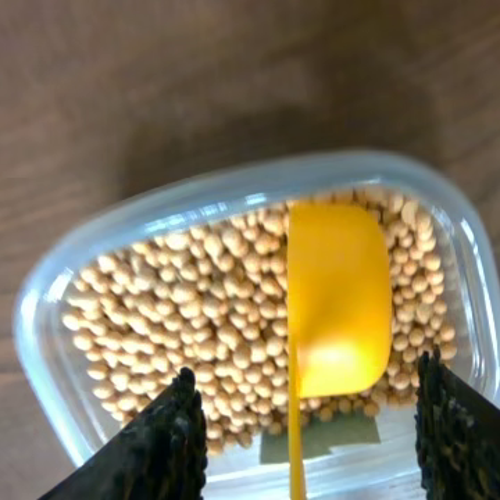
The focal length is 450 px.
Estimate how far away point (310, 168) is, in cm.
13.8
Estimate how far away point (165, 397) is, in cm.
8.4
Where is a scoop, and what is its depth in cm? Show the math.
Position in the image: (338, 259)
Edge pixels: (289, 352), (389, 352)
Span in pixels = 389 − 289 = 100 px
Real span ≈ 3.0 cm
Distance from the camera = focal length × real span ÷ span in pixels = 450 × 3.0 ÷ 100 = 13.5 cm
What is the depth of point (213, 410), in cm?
17.8
